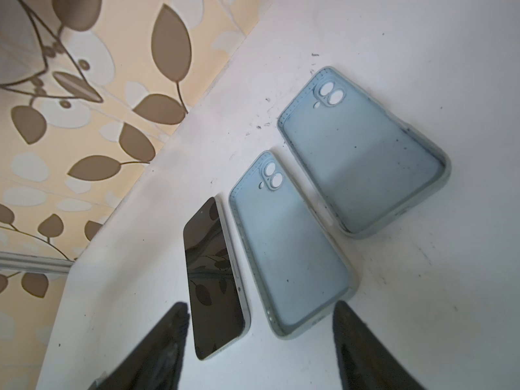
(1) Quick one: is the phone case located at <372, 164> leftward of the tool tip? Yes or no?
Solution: no
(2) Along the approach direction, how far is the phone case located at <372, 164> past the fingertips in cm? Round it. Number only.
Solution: 9
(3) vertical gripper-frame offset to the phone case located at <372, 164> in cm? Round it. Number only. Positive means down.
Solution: -3
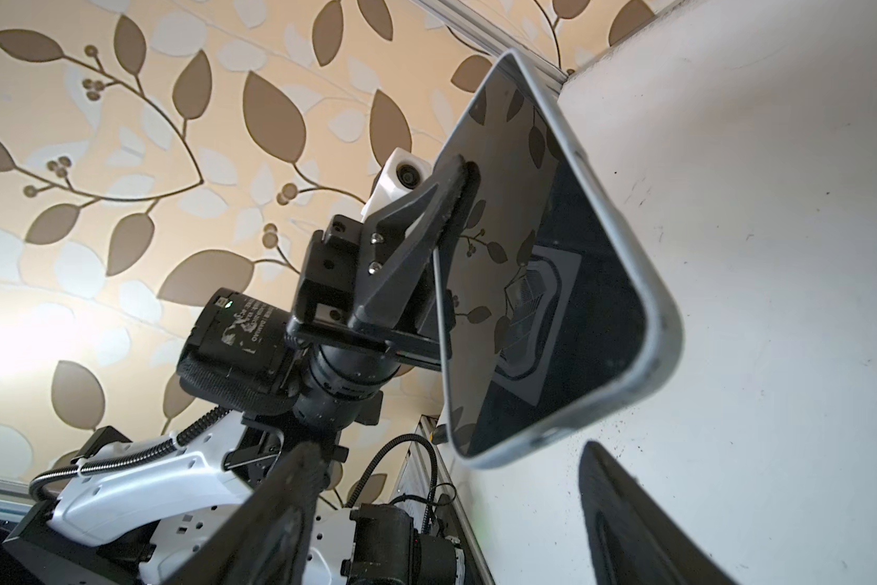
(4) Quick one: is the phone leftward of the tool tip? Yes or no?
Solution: no
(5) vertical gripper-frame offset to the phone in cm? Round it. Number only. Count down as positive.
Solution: -4
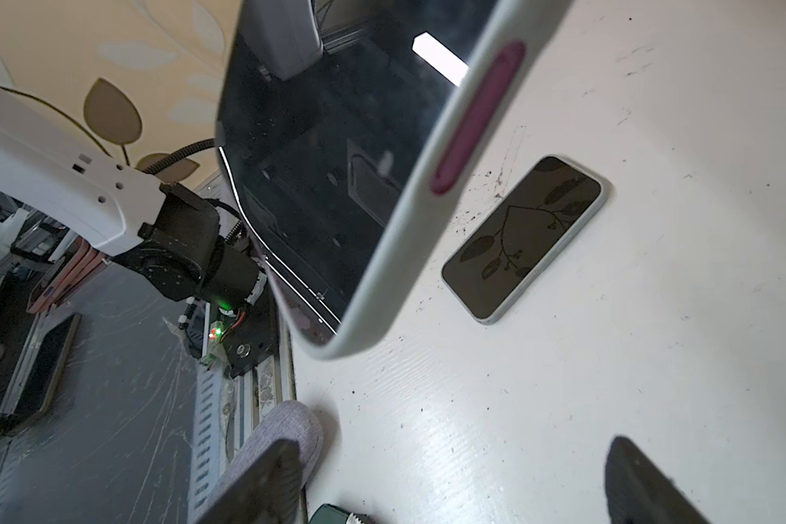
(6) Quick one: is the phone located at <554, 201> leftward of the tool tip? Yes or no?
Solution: no
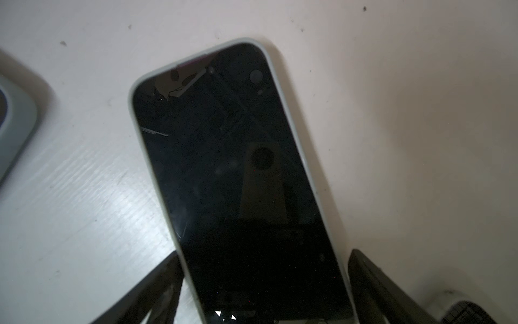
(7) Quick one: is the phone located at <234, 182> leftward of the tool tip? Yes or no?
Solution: yes
